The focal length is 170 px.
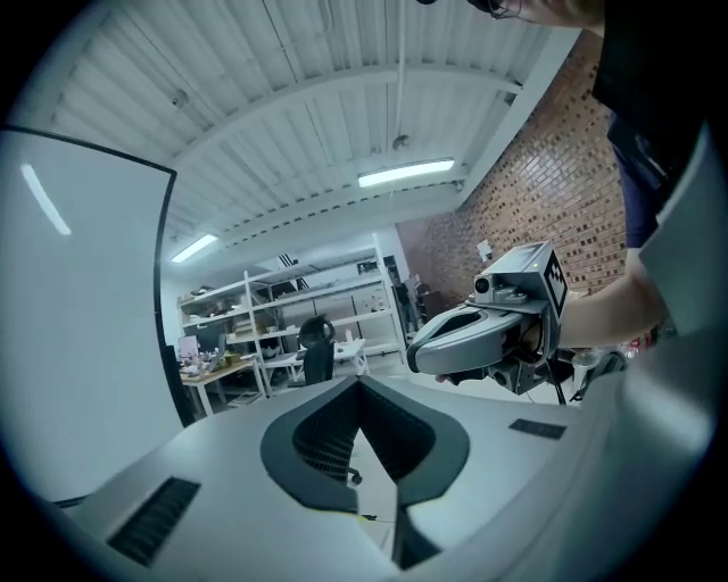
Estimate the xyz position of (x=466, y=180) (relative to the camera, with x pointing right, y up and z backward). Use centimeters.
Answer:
(177.0, 168.5, -226.8)

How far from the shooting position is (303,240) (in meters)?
2.962

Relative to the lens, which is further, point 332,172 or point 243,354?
point 243,354

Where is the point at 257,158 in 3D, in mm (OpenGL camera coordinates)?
(-1098, 1374, -1477)

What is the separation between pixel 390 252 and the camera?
24.786ft

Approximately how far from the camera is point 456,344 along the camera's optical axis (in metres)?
0.113

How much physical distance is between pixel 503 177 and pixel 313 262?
2.715 meters

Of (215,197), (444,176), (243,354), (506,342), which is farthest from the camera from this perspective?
(243,354)

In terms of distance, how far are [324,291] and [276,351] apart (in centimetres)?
144.6

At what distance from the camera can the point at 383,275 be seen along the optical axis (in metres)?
2.082

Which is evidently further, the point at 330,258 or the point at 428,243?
the point at 428,243

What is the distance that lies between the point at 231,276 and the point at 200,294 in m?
0.887

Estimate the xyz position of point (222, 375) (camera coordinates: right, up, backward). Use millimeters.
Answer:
(-1488, -1016, -1461)

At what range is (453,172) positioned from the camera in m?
2.260

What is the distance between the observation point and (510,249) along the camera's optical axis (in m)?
1.846

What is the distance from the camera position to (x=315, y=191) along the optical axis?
2.335 meters

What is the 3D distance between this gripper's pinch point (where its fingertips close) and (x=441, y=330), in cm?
8.9

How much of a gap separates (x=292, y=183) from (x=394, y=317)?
2.185 meters

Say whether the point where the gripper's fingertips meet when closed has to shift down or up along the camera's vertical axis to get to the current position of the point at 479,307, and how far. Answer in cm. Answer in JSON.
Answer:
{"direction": "up", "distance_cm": 2.6}

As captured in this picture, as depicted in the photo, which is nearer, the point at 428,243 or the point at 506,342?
the point at 506,342

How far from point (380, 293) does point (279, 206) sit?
207.7cm

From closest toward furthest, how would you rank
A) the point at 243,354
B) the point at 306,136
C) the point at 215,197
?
the point at 306,136, the point at 215,197, the point at 243,354

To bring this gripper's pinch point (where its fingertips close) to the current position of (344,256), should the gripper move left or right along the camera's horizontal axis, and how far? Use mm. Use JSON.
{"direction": "left", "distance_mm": 196}

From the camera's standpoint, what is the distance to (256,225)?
8.307 feet

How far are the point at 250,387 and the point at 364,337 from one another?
2361mm

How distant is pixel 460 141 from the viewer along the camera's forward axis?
1.715 meters

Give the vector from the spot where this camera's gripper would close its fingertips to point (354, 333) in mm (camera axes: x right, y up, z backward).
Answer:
(-88, -1035, -3524)
